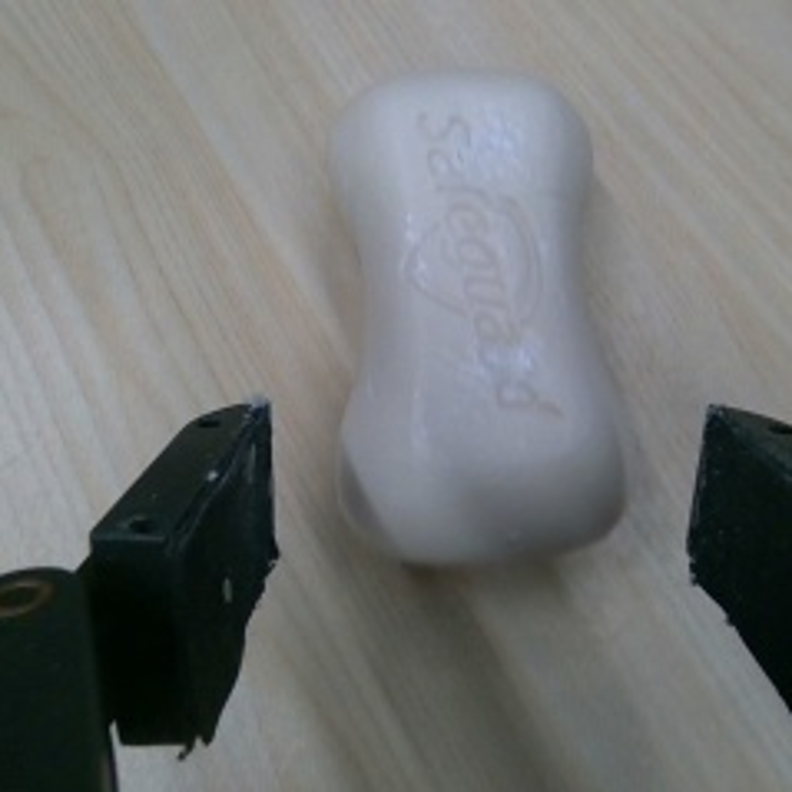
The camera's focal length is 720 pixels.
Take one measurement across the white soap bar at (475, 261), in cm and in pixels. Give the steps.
Actual span ≈ 8.8 cm
Edge pixels: (472, 73), (482, 560)
Span in the image = √((482 - 472)² + (560 - 73)²) = 487 px
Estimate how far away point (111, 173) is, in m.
0.16
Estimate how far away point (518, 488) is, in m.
0.12
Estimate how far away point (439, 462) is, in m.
0.12
